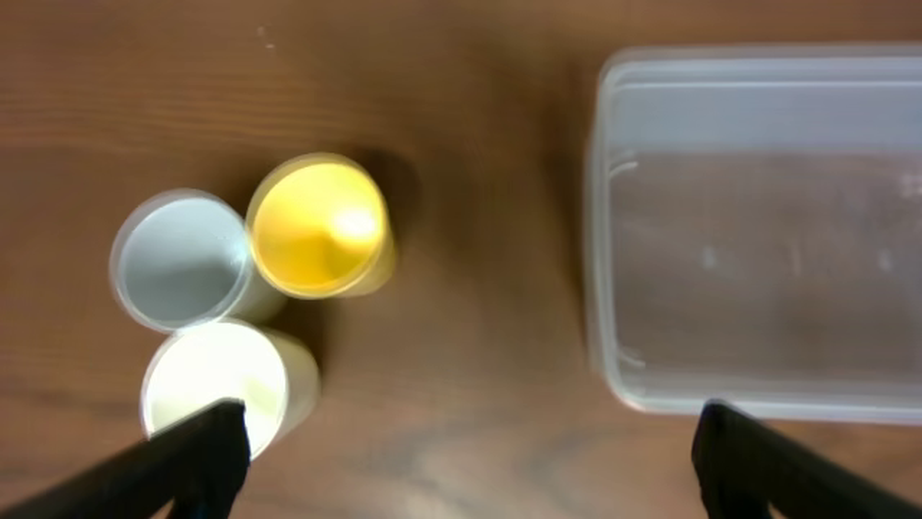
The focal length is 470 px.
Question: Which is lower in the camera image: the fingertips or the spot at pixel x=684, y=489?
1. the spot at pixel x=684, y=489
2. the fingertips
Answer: 1

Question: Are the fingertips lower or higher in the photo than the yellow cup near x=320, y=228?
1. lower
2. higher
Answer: 1

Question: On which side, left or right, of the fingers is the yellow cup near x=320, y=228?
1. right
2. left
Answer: 2

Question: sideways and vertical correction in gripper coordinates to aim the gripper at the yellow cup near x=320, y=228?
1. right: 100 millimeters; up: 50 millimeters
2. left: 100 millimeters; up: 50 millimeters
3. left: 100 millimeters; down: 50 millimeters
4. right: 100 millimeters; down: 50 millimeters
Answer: 3

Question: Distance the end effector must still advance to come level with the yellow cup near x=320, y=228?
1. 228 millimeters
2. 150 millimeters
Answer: 1

